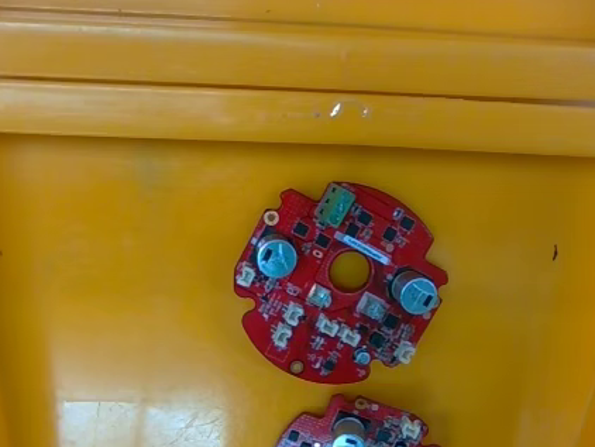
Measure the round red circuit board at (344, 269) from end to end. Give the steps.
Real size ~ 9.0 cm
Edge pixels: (291, 373), (384, 194)
Size in pixels = sqrt((384 - 291)**2 + (373 - 194)**2) = 202 px
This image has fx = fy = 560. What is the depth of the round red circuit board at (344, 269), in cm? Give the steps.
Depth = focal length * real size / size in pixels = 560 * 9.0 / 202 = 25.0 cm
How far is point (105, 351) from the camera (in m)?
0.263
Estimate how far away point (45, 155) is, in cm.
22.6
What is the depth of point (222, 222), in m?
0.241
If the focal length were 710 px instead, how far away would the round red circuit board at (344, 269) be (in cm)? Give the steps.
Depth = focal length * real size / size in pixels = 710 * 9.0 / 202 = 31.6 cm
